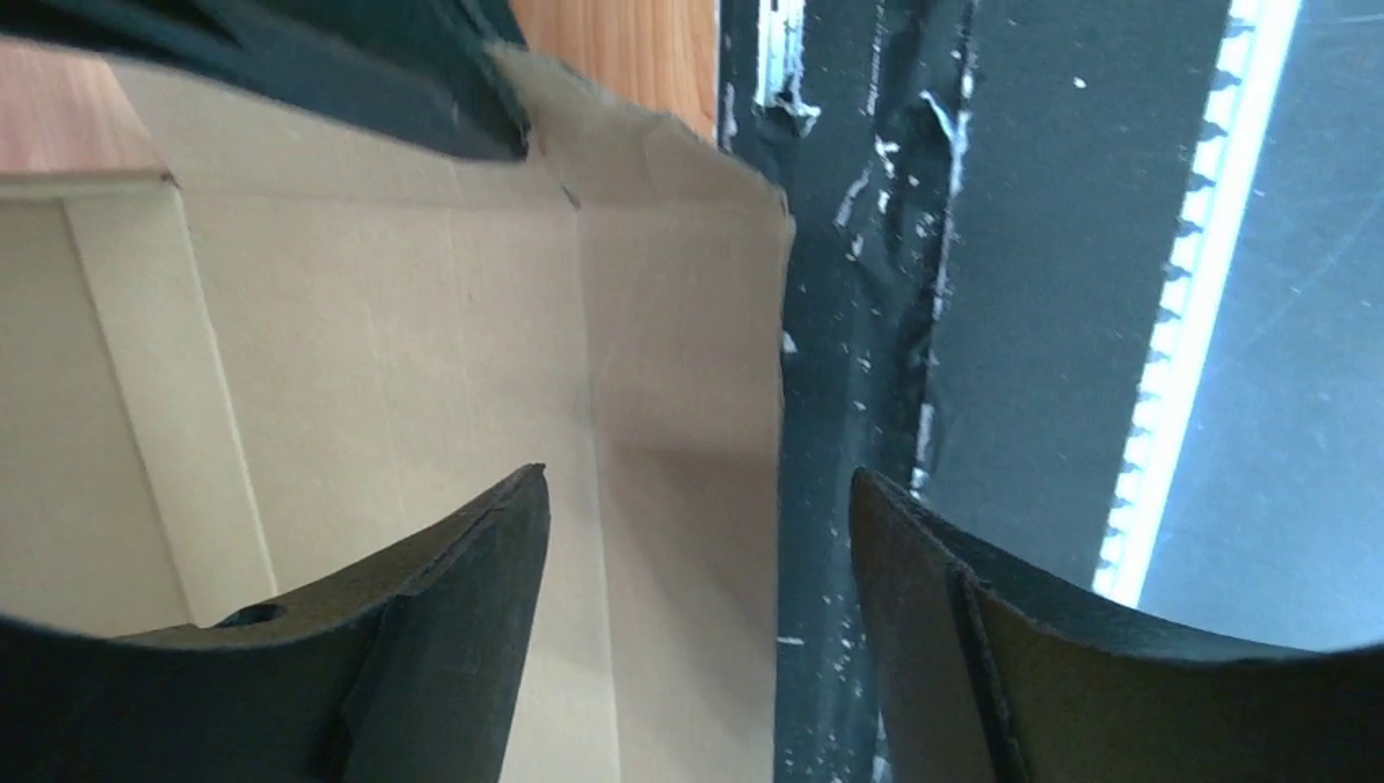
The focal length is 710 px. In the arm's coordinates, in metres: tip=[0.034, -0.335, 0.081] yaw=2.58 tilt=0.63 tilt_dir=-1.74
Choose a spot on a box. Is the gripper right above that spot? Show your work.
Box: at (333, 318)
Going straight down, the gripper lands at: (758, 389)
Gap right in the image ≈ -0.149 m
Gap up in the image ≈ 0.012 m
Image right, in the arm's axes = (cos(yaw), sin(yaw)) = (cos(2.58), sin(2.58)) = (-0.846, 0.533)
Image up, in the arm's axes = (-sin(yaw), cos(yaw)) = (-0.533, -0.846)
Move = gap right × image right + gap up × image up = -0.149 × (-0.846, 0.533) + 0.012 × (-0.533, -0.846) = (0.120, -0.090) m
New position = tip + move = (0.034, -0.335) + (0.120, -0.090) = (0.154, -0.425) m
Length of the move = √(0.120² + (-0.090)²) = 0.150 m
Lined up (within 0.02 m)? 0.150 ≥ 0.02, so no
